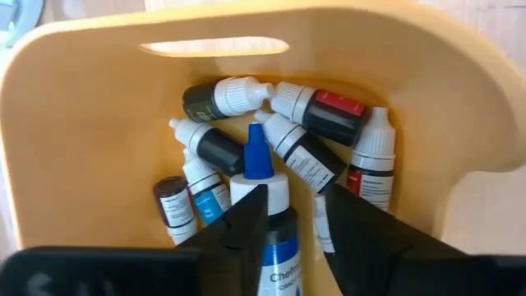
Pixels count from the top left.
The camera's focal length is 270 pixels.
Prompt: Along whichever side is longest, how long is the white cap at column 240, row 93 in centimeters? No need to be exact. Spell it out.
Response: Three centimetres

Prompt: Estimate how far from the lens the white cap at column 240, row 93 is. (Unit: centimeters) No need to be exact. Spell it out.
Response: Eleven centimetres

Prompt: What's the spatial distance between the blue-capped bottle at column 280, row 279 and the white cap at column 240, row 93 in centimeters? No need to be exact. Spell it out.
Response: Eight centimetres

Prompt: For this image, determine the depth of the blue-capped bottle at column 280, row 279. (Unit: centimeters) No need to be exact. Spell it out.
Response: Twelve centimetres

